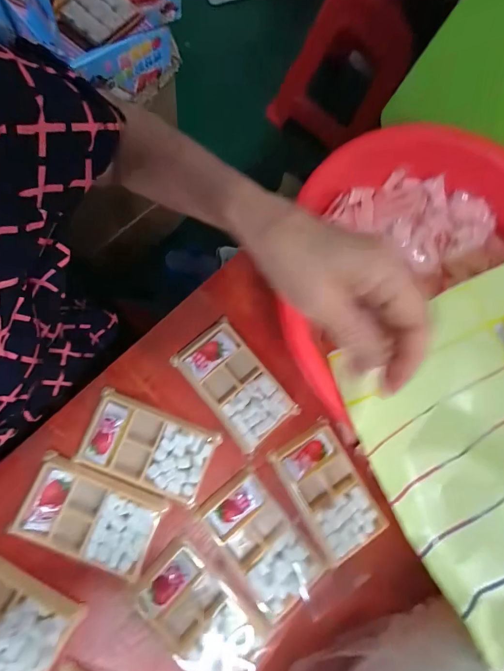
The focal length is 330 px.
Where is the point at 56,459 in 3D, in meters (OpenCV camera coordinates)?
(-0.200, 0.125, 0.333)

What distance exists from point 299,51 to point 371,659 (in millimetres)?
1265

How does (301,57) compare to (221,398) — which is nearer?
(221,398)

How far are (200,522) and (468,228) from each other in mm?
432

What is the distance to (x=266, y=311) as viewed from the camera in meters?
0.392

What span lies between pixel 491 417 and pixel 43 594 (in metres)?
0.439

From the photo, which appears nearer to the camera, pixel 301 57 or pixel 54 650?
pixel 54 650

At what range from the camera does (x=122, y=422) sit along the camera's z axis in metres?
0.344

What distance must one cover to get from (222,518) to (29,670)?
0.205m

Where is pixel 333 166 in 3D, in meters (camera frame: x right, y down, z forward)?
(0.077, -0.163, 0.312)

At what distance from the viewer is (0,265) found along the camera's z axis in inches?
8.62

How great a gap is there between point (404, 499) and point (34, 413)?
0.374 metres

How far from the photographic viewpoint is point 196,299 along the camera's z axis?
39.4 cm

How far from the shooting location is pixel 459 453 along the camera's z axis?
289 mm

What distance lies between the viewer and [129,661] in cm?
33.5

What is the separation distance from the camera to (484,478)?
0.284 meters

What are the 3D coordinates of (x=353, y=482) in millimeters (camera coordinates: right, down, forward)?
(111, 161, 384)

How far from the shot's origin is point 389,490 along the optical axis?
26.8 cm

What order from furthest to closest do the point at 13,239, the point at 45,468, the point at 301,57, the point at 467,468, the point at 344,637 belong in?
the point at 301,57
the point at 344,637
the point at 45,468
the point at 467,468
the point at 13,239

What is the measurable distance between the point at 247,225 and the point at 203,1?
1.561m

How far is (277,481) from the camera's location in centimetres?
37.4

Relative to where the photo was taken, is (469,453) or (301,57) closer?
(469,453)

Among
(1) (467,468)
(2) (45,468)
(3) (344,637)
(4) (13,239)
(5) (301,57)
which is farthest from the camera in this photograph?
(5) (301,57)
